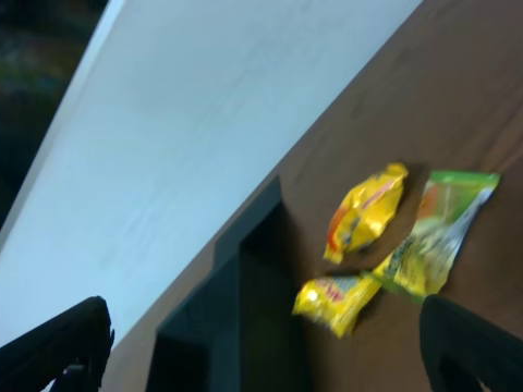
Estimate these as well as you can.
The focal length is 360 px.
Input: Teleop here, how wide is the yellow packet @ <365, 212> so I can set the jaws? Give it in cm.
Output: 4.7 centimeters
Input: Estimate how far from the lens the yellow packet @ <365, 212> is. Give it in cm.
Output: 33.9 centimeters
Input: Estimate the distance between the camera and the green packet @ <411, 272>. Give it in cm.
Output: 25.7 centimeters
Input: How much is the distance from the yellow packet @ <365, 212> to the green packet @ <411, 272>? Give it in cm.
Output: 9.1 centimeters
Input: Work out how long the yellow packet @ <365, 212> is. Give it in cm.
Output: 11.4 centimeters
